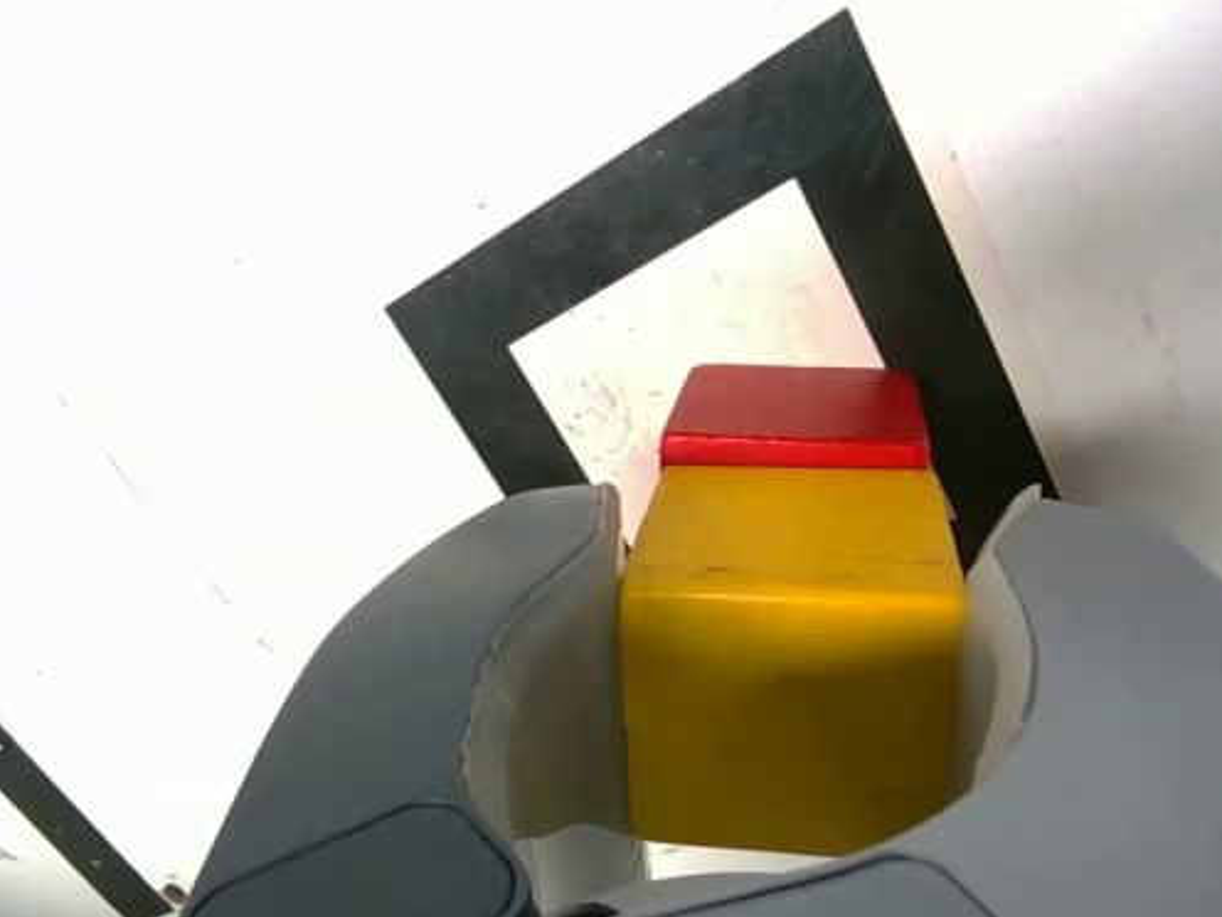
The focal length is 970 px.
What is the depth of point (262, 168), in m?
0.181
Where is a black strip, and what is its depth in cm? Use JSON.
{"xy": [67, 819], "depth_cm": 27.7}
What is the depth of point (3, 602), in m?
0.244
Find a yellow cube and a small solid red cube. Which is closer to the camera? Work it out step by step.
Yellow cube: at (789, 595), depth ≈ 11.0 cm
Small solid red cube: at (772, 417), depth ≈ 15.0 cm
Depths: 11.0 < 15.0
Closer to the camera: yellow cube
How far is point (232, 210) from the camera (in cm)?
18.6
